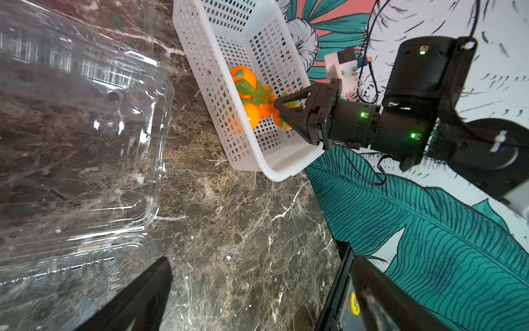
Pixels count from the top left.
Input: In gripper coordinates, how is the orange at pixel 256,115 offset from the fingertips? Roughly is fine.
Output: 6 millimetres left; 7 millimetres up; 264 millimetres forward
